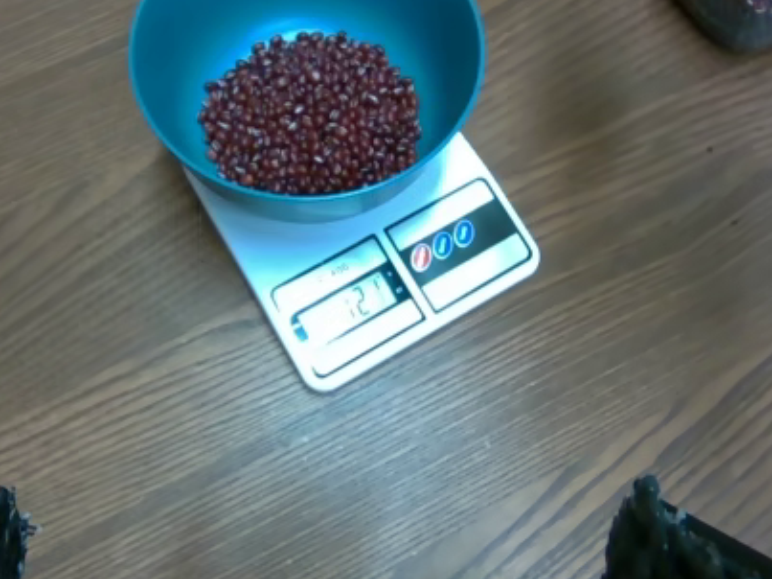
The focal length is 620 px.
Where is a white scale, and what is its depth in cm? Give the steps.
Location: (368, 278)
Edge pixels: (252, 287), (479, 159)
Span in the image = sqrt((479 - 252)^2 + (287 - 159)^2) = 261 px
Physical span ≈ 15.2 cm
Depth = focal length * physical span / span in the image = 620 * 15.2 / 261 = 36.1 cm
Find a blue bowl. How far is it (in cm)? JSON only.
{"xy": [223, 0], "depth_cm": 34.1}
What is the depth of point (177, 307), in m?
0.360
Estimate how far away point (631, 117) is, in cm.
40.0
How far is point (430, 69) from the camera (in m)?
0.345
